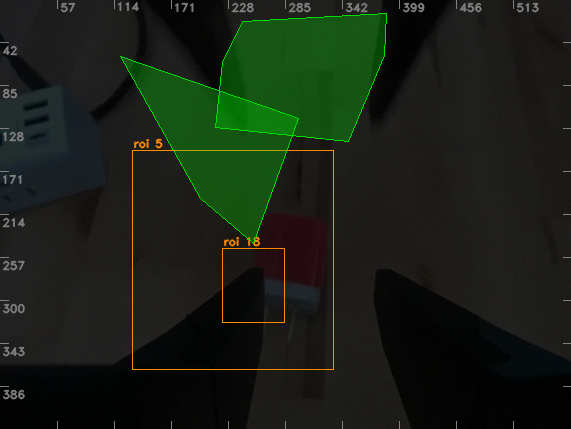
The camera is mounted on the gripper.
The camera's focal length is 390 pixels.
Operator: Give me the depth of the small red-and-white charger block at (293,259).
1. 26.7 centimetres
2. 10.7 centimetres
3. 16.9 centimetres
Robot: 3.
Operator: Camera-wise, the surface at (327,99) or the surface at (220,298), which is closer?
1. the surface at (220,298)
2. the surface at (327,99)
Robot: 1.
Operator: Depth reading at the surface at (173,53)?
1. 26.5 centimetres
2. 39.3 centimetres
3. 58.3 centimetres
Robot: 1.
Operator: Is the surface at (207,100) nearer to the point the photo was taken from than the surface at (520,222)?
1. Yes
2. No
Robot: 2.
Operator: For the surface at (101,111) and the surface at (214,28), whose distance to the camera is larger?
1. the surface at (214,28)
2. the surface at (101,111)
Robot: 2.
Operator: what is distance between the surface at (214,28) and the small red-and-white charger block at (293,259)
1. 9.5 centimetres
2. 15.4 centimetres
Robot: 1.
